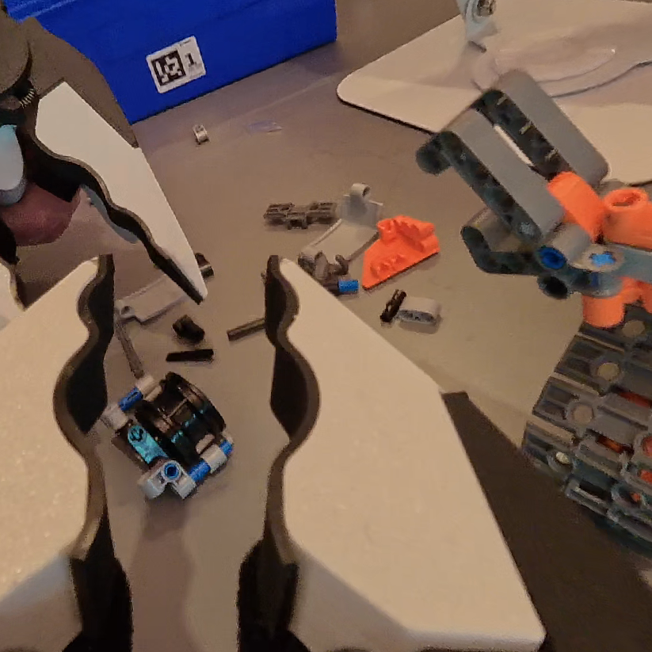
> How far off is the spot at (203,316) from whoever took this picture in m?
0.303 m, roughly.
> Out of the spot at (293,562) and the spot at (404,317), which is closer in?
That's the spot at (293,562).
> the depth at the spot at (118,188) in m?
The spot at (118,188) sits about 0.231 m away.
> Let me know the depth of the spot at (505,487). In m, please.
Maybe 0.085 m.
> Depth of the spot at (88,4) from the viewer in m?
Approximately 0.421 m.
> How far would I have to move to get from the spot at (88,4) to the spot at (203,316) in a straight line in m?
approx 0.273 m
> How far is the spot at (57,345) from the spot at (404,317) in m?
I'd say 0.197 m.
